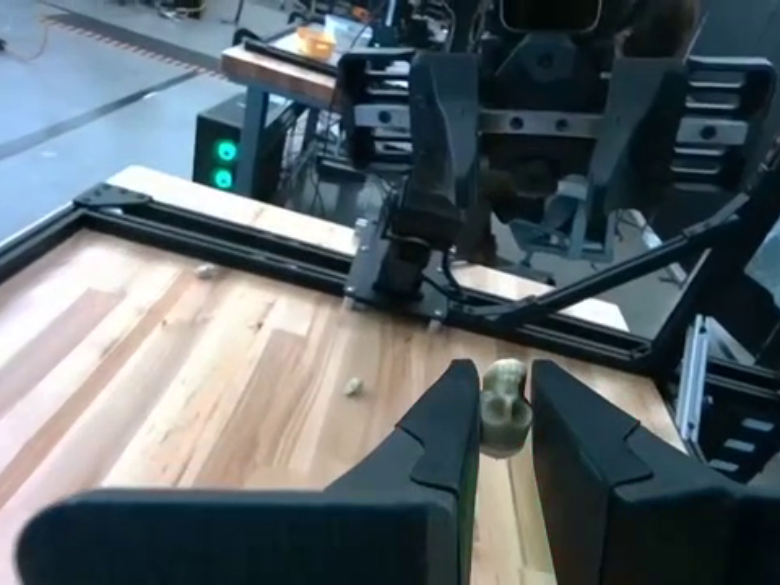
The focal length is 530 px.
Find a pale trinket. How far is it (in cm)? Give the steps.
Location: (501, 403)
Opposite edges: (506, 358), (506, 457)
Apparent size = 457 - 358 = 99 px
True size ~ 2.2 cm
Distance from the camera = focal length * true size / apparent size = 530 * 2.2 / 99 = 11.8 cm
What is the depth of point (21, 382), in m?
0.412
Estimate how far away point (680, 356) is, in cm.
68.3
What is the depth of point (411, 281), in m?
0.642
